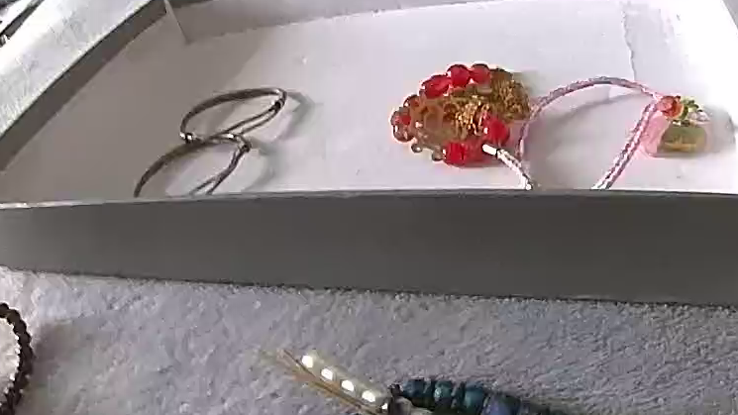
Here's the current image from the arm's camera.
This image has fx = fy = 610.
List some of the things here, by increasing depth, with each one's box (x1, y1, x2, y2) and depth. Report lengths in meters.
1. pink braided bracelet: [480, 76, 705, 190]; 0.189 m
2. red beaded bracelet: [391, 62, 530, 165]; 0.203 m
3. silver bangle: [132, 87, 289, 199]; 0.227 m

